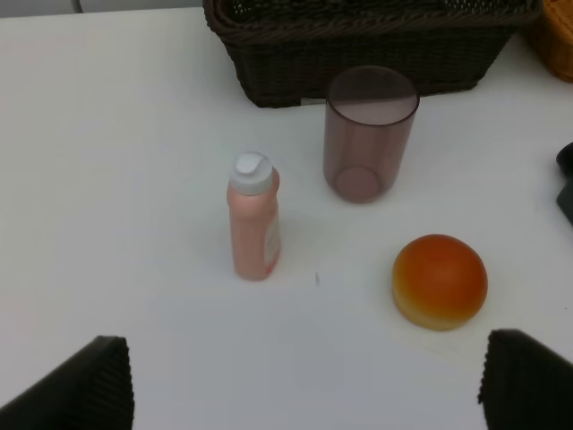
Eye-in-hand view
**What's the remaining forward stroke to the cup at (372, 102)? Answer in a sentence.**
Ignoring sideways offset, the cup at (372, 102) is ahead of the fingertips along the gripper's axis by 12.4 inches.

**If the end effector wanted to touch the dark brown basket at (287, 47), how should it shift along each of its own axes? Answer in a sentence.**
For the tool tip to get to the dark brown basket at (287, 47), move it 0.2 inches left, 1.1 inches up and 15.0 inches forward.

**Does the end effector have to travel left to line up with the cup at (372, 102)? Reply YES or NO.**
NO.

**How far away from the viewer does the pink bottle at (253, 183) sit? Answer in a sentence.**
The camera depth at the pink bottle at (253, 183) is 13.1 inches.

**Tell me whether the pink bottle at (253, 183) is left or right of the end effector. Answer in a sentence.**
Measured against the claw, the pink bottle at (253, 183) lies left.

